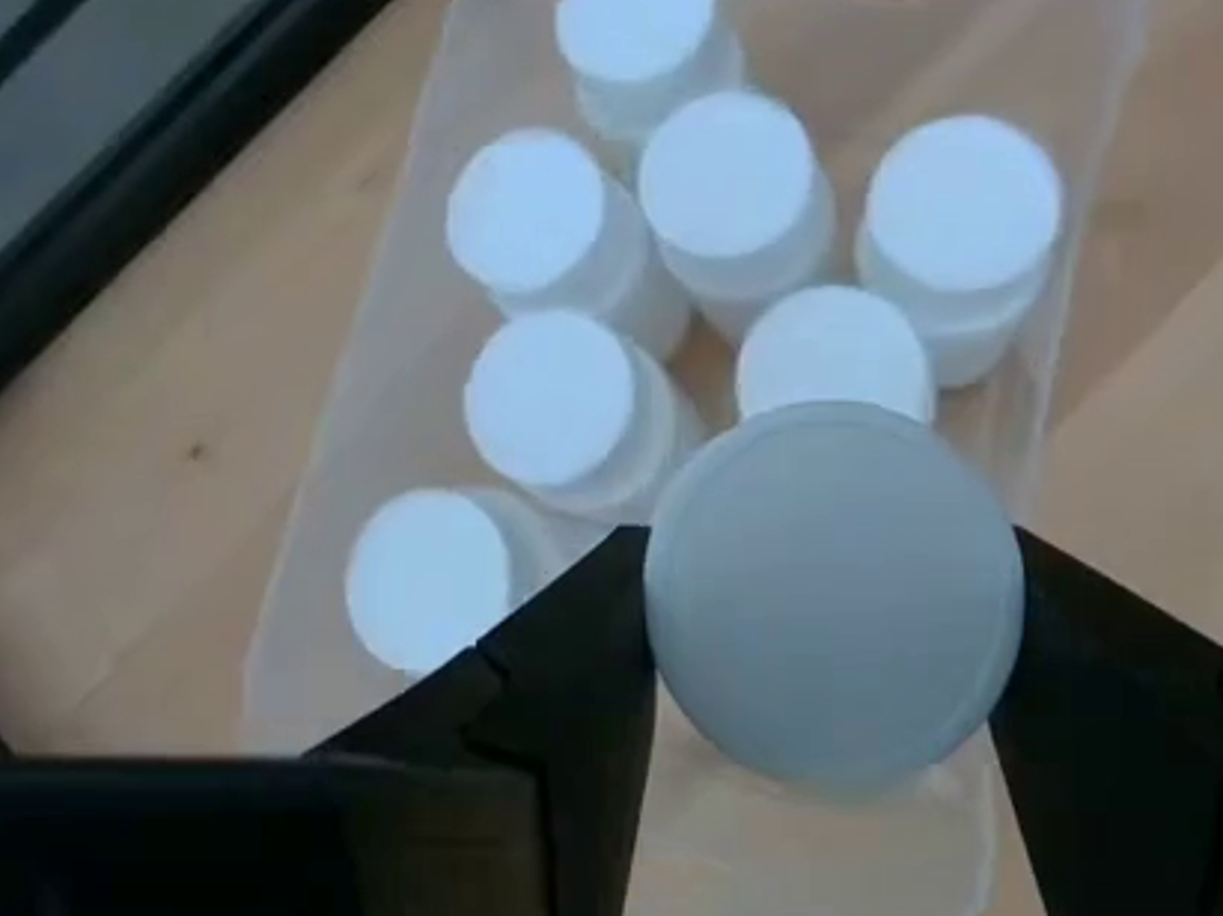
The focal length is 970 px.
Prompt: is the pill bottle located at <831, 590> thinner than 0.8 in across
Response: no

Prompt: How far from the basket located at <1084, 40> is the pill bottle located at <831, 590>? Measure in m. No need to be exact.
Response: 0.23

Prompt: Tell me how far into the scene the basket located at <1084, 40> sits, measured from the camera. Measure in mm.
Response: 262

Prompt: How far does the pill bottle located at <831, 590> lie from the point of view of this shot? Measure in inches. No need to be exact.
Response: 4

